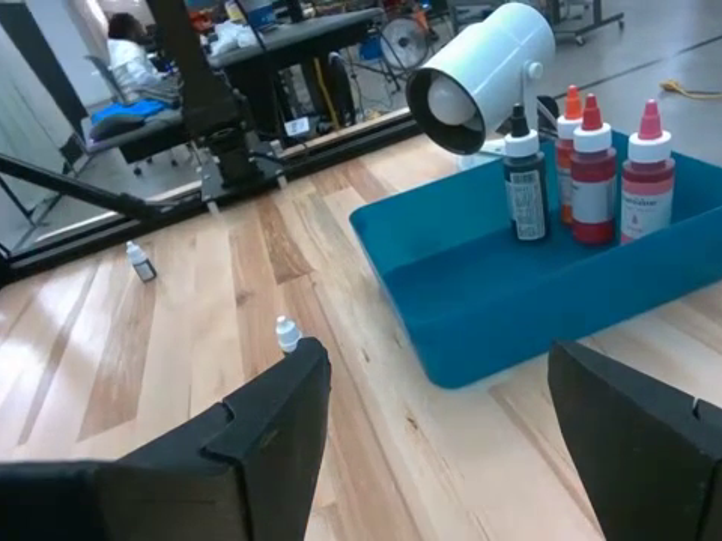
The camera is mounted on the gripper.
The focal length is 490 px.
### Determine the axial distance between the fingertips and the tray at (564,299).
Around 18.2cm to go.

### Is the tray leftward or rightward of the gripper?
From what I can see, right.

